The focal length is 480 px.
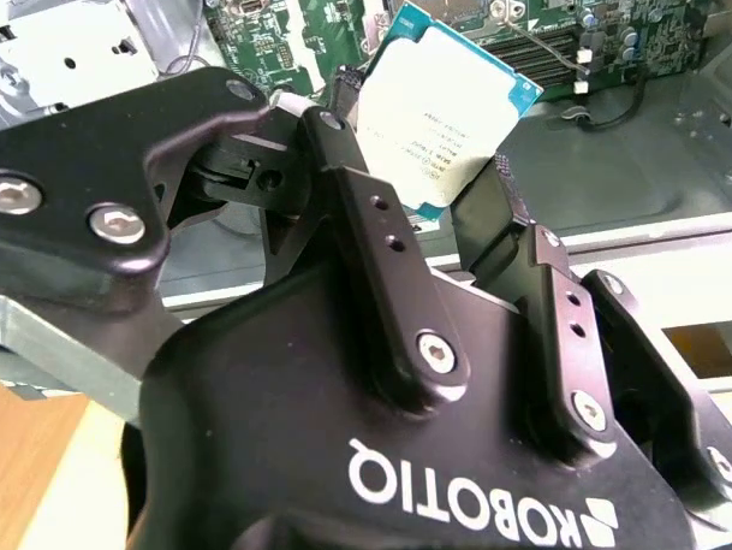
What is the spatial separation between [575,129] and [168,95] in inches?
11.34

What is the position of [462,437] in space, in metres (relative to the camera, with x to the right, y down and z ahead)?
(0.012, 0.021, 0.061)

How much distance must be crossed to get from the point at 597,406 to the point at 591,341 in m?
0.016

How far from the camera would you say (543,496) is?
2.39 inches

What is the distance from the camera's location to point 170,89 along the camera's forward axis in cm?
8.4

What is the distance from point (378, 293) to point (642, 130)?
0.962 feet

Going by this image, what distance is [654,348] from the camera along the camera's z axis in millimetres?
96

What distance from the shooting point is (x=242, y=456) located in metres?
0.047

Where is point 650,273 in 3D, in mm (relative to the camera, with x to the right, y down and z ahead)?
(143, -1, 239)

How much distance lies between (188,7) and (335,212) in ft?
0.987

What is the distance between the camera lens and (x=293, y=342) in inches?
2.36

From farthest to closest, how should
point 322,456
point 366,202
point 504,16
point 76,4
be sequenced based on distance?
1. point 504,16
2. point 76,4
3. point 366,202
4. point 322,456

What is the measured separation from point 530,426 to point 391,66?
0.094 meters

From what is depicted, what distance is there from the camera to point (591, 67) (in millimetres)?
308

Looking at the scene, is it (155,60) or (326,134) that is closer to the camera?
(326,134)

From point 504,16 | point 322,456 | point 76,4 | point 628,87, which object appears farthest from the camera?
point 628,87

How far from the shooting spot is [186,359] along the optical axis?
5.3 centimetres

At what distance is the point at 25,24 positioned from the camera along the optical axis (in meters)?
0.227

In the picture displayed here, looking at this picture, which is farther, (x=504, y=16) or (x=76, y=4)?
(x=504, y=16)

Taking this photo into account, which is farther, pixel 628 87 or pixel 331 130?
pixel 628 87

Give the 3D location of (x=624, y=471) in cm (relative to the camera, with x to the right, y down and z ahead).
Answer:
(3.9, 2.9, 7.1)

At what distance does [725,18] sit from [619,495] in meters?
0.312

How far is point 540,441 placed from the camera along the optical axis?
0.219ft
